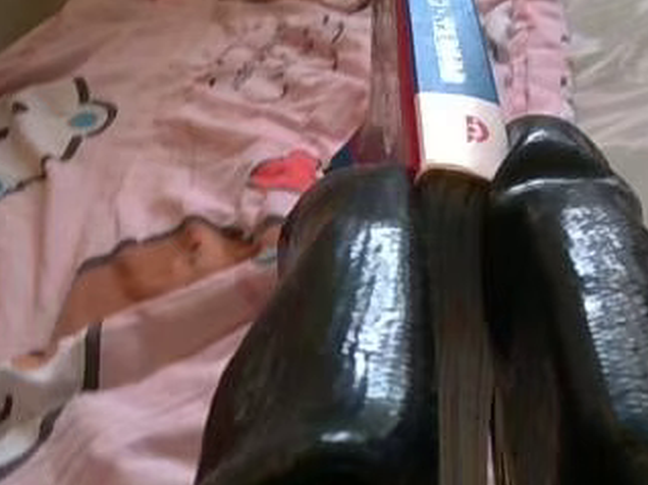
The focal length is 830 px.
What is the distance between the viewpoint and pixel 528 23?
760 mm

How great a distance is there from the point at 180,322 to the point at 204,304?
0.061 feet

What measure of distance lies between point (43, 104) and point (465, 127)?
82.5cm

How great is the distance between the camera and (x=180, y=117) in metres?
0.778

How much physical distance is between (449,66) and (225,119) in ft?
2.196

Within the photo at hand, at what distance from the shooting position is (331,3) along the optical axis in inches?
35.66

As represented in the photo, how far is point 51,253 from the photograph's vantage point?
66.3cm

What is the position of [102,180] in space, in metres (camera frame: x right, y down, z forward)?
(-0.191, -0.054, 0.730)

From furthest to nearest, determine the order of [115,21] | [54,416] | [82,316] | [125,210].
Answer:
[115,21], [125,210], [82,316], [54,416]

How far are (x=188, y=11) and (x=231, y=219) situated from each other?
1.402 feet

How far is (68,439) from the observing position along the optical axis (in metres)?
0.486

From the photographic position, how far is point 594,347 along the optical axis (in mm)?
59

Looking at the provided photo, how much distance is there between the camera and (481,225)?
0.279 feet

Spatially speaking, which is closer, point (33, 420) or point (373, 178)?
point (373, 178)

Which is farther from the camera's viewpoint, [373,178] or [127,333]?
[127,333]

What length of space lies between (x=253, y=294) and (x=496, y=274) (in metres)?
0.448

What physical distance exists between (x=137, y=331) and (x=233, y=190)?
16.5cm

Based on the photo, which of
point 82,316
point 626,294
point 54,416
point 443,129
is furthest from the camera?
point 82,316

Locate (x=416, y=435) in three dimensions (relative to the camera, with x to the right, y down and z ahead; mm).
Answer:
(7, 15, 62)

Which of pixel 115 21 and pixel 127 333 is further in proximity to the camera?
pixel 115 21

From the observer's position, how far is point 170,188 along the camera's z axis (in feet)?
2.272

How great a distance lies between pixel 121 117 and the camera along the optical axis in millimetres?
813

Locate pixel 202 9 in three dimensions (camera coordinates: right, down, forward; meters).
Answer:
(-0.141, -0.272, 0.959)
